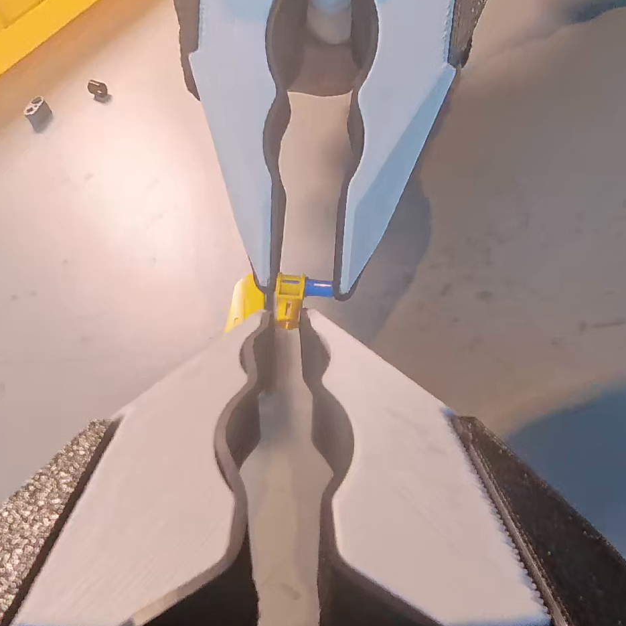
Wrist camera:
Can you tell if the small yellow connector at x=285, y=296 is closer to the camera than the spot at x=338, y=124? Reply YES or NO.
YES
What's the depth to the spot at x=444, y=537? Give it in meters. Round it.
roughly 0.07 meters
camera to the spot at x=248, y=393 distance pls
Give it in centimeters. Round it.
roughly 10 centimeters
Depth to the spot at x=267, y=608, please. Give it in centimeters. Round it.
roughly 15 centimeters
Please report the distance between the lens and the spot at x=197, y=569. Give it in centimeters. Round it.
roughly 7 centimeters
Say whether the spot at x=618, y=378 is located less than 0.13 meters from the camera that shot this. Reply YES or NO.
NO
